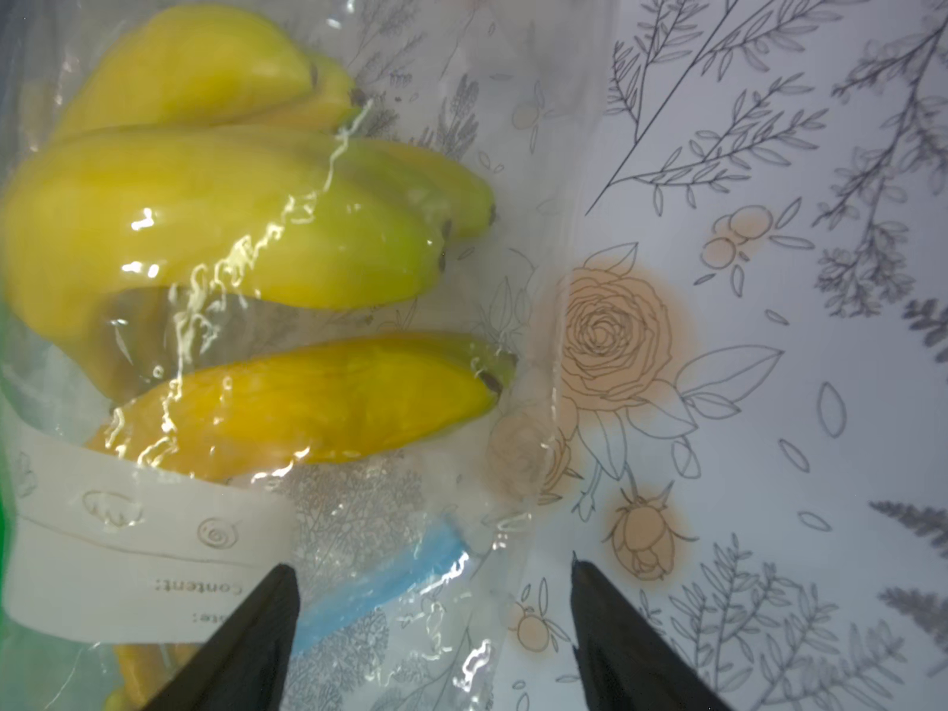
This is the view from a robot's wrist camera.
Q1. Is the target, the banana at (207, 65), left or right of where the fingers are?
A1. Left, as far as I can tell.

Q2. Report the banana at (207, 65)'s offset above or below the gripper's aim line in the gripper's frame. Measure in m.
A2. It's 0.107 meters up in the gripper's frame.

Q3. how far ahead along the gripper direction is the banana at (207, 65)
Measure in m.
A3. Looks like 0.071 meters.

